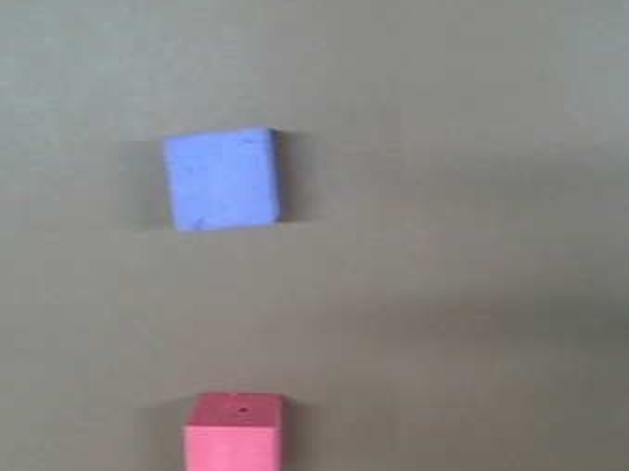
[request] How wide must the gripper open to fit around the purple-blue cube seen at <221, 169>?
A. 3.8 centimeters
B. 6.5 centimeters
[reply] B
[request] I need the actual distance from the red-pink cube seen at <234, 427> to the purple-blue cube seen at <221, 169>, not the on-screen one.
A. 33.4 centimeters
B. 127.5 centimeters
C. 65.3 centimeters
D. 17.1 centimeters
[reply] D
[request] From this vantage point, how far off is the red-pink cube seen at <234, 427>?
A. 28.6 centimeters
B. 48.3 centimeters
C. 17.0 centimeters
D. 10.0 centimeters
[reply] B
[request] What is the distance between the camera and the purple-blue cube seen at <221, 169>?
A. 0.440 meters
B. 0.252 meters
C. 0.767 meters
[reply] A
